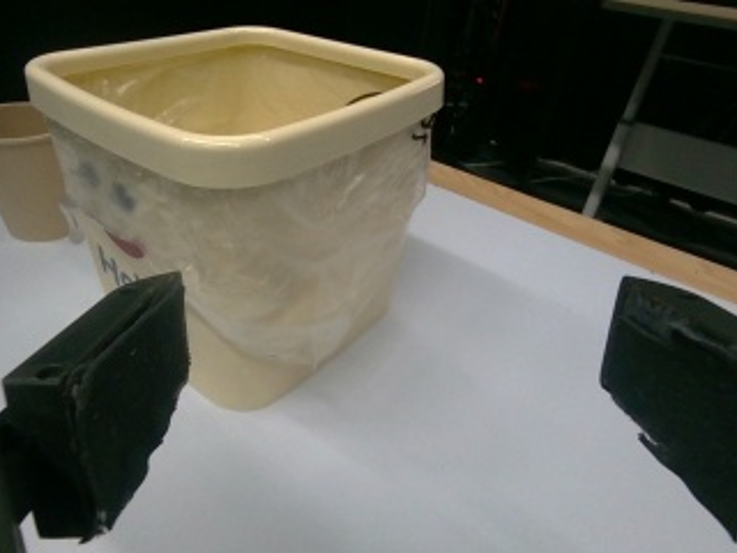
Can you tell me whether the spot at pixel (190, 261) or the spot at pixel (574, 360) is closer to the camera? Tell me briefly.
The spot at pixel (190, 261) is in front.

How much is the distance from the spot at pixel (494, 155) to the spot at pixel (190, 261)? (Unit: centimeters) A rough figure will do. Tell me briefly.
About 168 cm.

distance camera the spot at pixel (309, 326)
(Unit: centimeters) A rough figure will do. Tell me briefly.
It's about 23 cm away.

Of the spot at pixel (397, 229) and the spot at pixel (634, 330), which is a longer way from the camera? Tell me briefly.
The spot at pixel (397, 229), I'd say.

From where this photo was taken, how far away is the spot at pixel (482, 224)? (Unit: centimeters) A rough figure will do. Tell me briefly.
About 44 cm.

